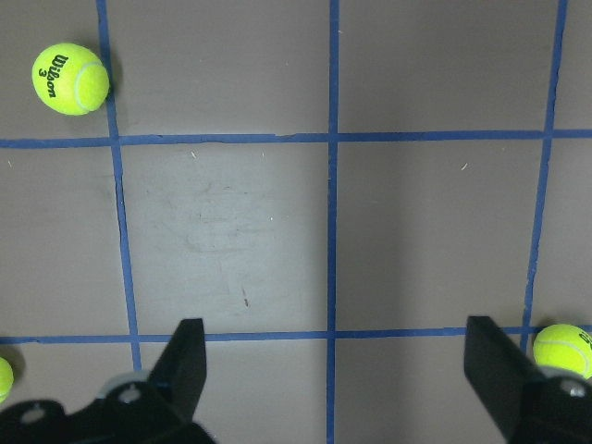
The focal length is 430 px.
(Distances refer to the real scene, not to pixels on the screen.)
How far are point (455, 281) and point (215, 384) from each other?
321 mm

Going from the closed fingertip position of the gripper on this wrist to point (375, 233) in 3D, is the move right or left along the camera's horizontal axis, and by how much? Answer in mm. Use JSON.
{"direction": "right", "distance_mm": 71}

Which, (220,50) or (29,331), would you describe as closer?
(220,50)

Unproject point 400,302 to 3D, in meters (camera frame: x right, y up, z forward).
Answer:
(0.117, -0.100, 0.522)

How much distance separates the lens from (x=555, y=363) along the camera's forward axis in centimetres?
49.4

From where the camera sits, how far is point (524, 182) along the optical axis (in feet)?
1.610

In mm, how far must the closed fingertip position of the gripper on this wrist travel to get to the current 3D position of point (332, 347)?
393

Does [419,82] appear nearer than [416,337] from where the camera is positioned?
Yes

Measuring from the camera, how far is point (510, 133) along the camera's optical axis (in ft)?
1.569

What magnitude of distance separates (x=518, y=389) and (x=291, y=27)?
42.5cm

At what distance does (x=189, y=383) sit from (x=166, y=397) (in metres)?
0.017

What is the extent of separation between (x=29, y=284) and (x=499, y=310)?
0.564 metres

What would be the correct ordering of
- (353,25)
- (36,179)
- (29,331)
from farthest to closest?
(29,331) → (36,179) → (353,25)

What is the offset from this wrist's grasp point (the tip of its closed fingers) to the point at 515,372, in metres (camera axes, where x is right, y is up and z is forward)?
(0.042, 0.000, -0.051)

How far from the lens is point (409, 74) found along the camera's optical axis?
462 millimetres

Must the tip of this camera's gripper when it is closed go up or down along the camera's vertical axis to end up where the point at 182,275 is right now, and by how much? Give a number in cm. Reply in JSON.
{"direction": "down", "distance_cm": 2.6}

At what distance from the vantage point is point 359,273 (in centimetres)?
51.2

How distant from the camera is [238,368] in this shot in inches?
21.18

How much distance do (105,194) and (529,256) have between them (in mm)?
495

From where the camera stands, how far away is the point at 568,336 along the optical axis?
49.2 centimetres

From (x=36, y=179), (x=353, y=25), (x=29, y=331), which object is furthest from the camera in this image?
(x=29, y=331)

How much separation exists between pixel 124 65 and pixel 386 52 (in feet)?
0.908

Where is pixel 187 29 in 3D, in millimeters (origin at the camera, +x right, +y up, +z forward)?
(-121, 199, 449)

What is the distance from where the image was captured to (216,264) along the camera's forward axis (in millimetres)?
507

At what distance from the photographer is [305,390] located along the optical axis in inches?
21.51

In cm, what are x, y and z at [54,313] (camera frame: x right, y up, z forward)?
(-29.9, -11.1, 51.8)

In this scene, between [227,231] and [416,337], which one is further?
[416,337]
